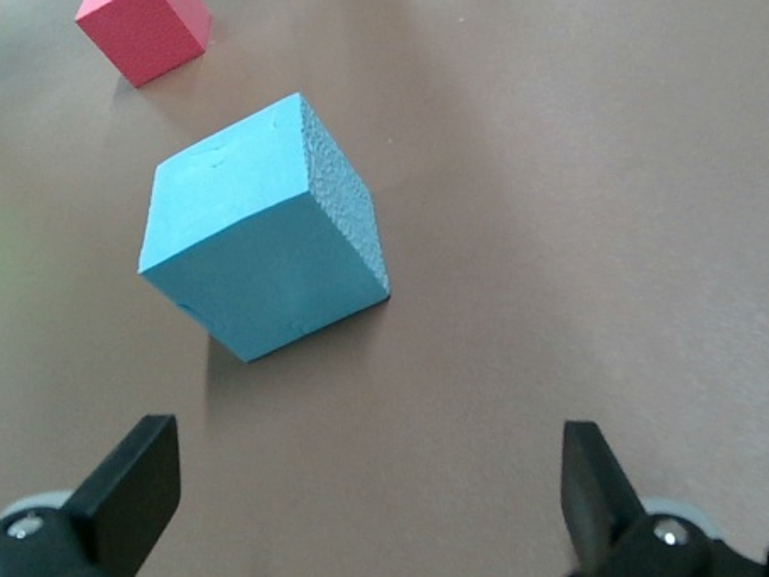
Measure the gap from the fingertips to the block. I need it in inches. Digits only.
2.9
